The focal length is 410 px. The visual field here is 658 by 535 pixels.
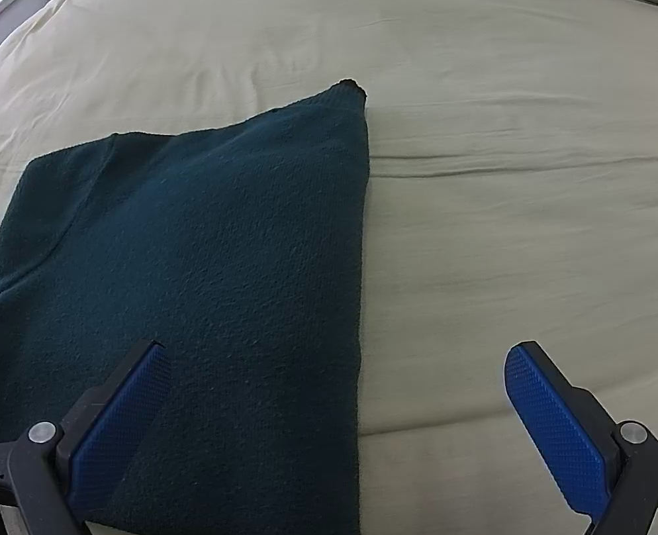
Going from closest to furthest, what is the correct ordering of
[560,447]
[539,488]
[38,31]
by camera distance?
[560,447], [539,488], [38,31]

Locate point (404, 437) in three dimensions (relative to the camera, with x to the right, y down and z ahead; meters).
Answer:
(0.031, 0.073, 0.163)

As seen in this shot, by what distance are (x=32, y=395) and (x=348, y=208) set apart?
0.617ft

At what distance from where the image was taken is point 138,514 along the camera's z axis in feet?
0.433

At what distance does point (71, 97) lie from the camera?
0.335 meters

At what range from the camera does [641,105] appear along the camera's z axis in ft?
0.912

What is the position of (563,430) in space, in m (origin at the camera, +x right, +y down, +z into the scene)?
(0.053, 0.038, 0.078)

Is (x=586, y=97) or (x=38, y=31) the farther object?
(x=38, y=31)

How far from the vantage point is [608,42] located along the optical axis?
34.3 cm

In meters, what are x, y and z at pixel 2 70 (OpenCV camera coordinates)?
(-0.492, -0.278, 0.415)

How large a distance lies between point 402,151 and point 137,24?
16.04 inches

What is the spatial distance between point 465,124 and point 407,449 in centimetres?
21.9

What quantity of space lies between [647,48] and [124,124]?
59.2cm

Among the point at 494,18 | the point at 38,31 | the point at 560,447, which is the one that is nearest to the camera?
the point at 560,447

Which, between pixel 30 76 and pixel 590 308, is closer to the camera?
pixel 590 308

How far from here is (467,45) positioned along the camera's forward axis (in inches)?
13.22

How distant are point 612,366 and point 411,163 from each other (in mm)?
170

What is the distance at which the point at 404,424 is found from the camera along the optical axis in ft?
0.546

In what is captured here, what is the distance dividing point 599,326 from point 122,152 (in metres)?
0.302

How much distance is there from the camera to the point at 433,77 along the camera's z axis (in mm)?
306

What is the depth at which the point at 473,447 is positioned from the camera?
157mm

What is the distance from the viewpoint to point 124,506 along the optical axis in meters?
0.133

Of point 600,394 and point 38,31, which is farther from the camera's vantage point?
point 38,31
